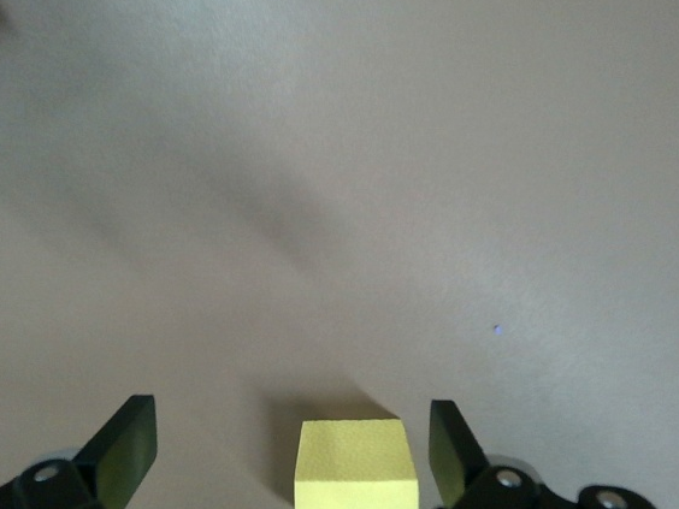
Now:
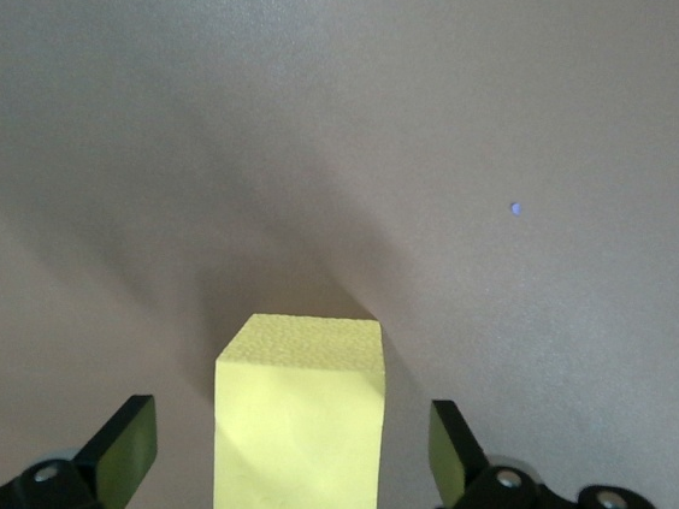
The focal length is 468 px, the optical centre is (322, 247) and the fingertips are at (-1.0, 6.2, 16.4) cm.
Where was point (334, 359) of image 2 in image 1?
[378, 468]
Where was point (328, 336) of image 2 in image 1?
[367, 442]
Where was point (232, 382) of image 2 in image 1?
[308, 496]
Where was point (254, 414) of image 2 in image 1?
out of view
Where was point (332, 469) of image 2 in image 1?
out of view
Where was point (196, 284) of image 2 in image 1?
[258, 396]
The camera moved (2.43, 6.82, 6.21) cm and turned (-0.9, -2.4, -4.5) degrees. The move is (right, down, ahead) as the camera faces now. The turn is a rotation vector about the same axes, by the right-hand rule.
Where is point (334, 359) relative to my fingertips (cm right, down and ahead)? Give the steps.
Match in image 1: (378, 468)
Lens distortion: small
With the camera's turn undone = (378, 468) rotated by (0.9, 2.4, 4.5) degrees = (380, 465)
Parallax in y = 465 − 359 = 106 px
Pixels from centre = 465 − 247 = 218 px
Depth = (focal length × move down − pixels from centre × move ahead) ÷ parallax = (468 × 6.82 − 218 × 6.21) ÷ 106 = (3191.76 − 1353.78) ÷ 106 = 1837.98 ÷ 106 = 17.3 cm
Right of the camera = (x − centre x) × depth ÷ focal length = (334 − 322) × 17.3 ÷ 468 = 0.4 cm
Down from the camera = (y − centre y) × depth ÷ focal length = (359 − 247) × 17.3 ÷ 468 = 4.1 cm
From the fingertips = (right, down, depth) − fingertips = (0.4, 4.1, 17.3) − (-1.0, 6.2, 16.4) = (1.4, -2.1, 0.9) cm
Would closing now pinch that exact spot? no
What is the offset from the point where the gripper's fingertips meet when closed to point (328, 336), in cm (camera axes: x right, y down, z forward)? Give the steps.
Match in image 1: (367, 442)
Lens distortion: small
With the camera's turn undone = (367, 442) rotated by (0.9, 2.4, 4.5) degrees = (371, 438)
Parallax in y = 438 − 336 = 102 px
Pixels from centre = 438 − 247 = 191 px
Depth = (focal length × move down − pixels from centre × move ahead) ÷ parallax = (468 × 6.82 − 191 × 6.21) ÷ 102 = (3191.76 − 1186.11) ÷ 102 = 2005.65 ÷ 102 = 19.7 cm
Right of the camera = (x − centre x) × depth ÷ focal length = (328 − 322) × 19.7 ÷ 468 = 0.3 cm
Down from the camera = (y − centre y) × depth ÷ focal length = (336 − 247) × 19.7 ÷ 468 = 3.7 cm
From the fingertips = (right, down, depth) − fingertips = (0.3, 3.7, 19.7) − (-1.0, 6.2, 16.4) = (1.3, -2.5, 3.3) cm
Would closing now pinch that exact spot? no
